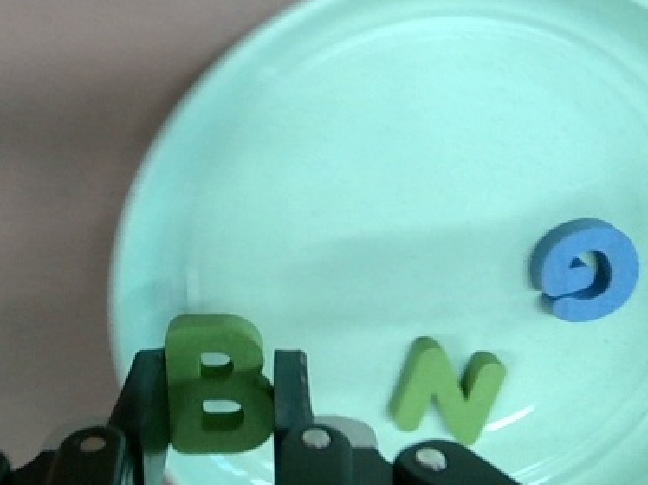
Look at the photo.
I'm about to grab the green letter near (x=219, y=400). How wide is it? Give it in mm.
It measures about 22 mm.
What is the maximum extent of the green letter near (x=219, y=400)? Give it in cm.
close to 3.1 cm
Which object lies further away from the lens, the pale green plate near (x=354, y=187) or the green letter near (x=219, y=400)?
The farther one is the pale green plate.
